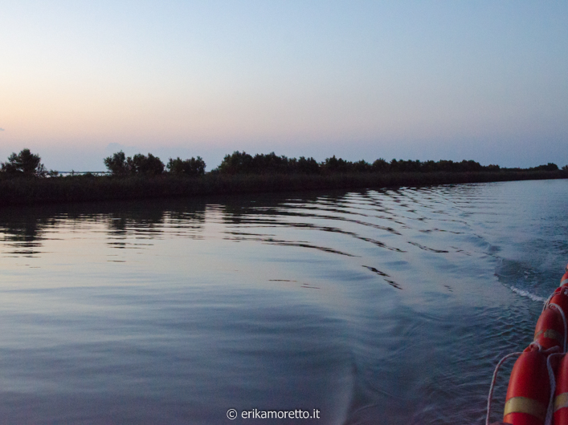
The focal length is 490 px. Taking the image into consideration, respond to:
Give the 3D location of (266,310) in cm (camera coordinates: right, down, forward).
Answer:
(-22, 121, 601)

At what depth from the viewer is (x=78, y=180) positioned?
27.5 meters

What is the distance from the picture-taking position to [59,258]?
31.1ft

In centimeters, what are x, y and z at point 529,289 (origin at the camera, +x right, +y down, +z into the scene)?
(378, 119, 760)

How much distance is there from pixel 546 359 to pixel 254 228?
39.5 ft

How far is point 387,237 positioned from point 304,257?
153 inches

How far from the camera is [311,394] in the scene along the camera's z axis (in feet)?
12.2

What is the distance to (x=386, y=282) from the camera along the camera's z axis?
7796mm

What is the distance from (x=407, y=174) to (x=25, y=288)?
5509cm

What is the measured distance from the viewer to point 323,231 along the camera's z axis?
554 inches

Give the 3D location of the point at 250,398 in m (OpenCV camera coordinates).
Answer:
(-0.25, 1.39, 3.62)

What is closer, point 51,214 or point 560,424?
point 560,424

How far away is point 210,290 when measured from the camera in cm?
699

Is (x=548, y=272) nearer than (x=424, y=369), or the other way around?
(x=424, y=369)

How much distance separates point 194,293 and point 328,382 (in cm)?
325

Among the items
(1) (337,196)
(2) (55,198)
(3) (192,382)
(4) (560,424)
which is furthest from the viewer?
(1) (337,196)

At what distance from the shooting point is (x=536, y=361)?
276 centimetres

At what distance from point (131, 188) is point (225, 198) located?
5.65m

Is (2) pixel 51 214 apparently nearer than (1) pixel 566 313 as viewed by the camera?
No

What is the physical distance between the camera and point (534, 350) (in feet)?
9.63

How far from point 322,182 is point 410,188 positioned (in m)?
9.79

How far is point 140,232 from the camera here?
13.7m

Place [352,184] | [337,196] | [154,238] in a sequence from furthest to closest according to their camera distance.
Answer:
[352,184] → [337,196] → [154,238]
